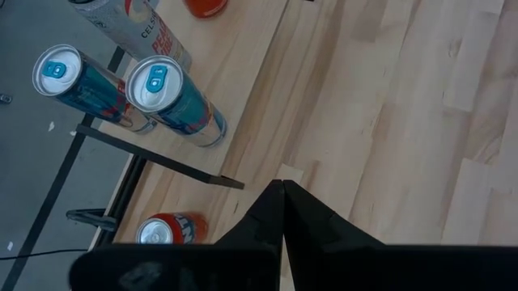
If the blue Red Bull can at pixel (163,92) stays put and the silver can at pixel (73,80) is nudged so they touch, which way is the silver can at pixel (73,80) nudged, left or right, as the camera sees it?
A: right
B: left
A
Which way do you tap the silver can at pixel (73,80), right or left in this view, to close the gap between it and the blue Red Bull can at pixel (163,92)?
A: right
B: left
A
